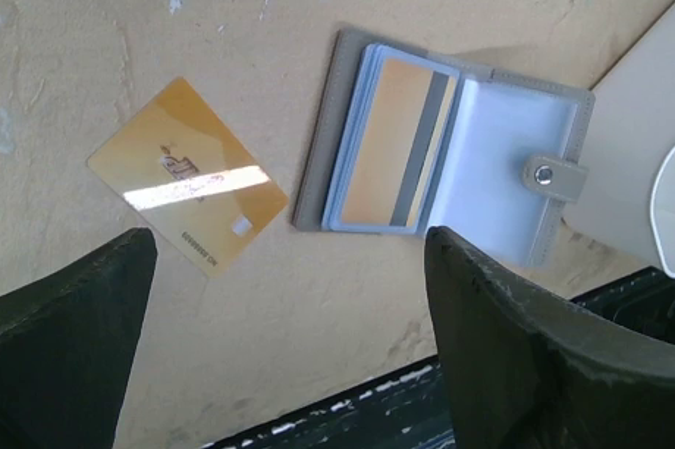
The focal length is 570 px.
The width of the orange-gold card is 2 inches.
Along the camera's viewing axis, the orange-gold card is 10 inches out.
